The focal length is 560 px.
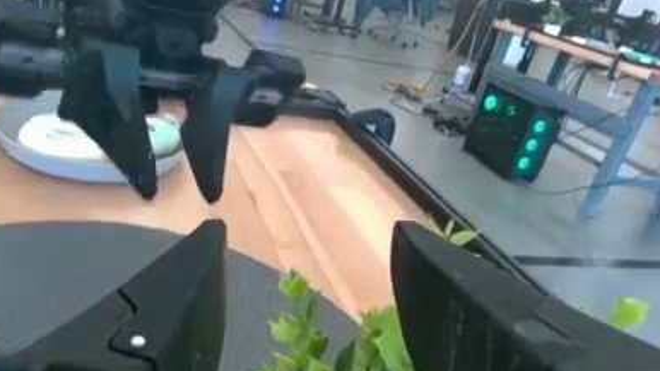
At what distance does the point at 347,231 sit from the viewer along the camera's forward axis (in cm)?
51.3

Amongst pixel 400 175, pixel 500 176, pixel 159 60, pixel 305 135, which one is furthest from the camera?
pixel 500 176

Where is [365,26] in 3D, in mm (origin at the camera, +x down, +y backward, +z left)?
(-1309, -4611, -274)

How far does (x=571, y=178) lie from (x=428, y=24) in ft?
5.380

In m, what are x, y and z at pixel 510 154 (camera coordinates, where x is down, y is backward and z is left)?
(-0.190, -3.521, -1.065)

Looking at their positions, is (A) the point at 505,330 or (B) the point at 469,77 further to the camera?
(B) the point at 469,77

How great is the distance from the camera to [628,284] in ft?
9.262

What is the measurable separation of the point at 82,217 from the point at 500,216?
2934 millimetres

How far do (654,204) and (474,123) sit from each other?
1.329 meters

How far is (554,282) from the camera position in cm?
263.4

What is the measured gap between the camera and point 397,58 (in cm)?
458.9

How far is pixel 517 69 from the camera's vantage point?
3691mm

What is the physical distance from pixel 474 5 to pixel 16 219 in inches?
165.07

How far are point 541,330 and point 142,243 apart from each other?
0.353 meters

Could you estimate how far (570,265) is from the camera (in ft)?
9.248

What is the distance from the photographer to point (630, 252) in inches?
124.27

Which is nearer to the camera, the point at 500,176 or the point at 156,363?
the point at 156,363

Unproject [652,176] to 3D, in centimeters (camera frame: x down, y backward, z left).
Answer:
(-6.0, -380.2, -200.2)

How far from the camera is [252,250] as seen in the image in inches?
17.29

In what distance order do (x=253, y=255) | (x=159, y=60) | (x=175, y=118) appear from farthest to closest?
(x=175, y=118), (x=253, y=255), (x=159, y=60)

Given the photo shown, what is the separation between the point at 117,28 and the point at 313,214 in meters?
0.294

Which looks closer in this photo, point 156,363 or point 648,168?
point 156,363

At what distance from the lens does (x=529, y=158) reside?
349.2 centimetres
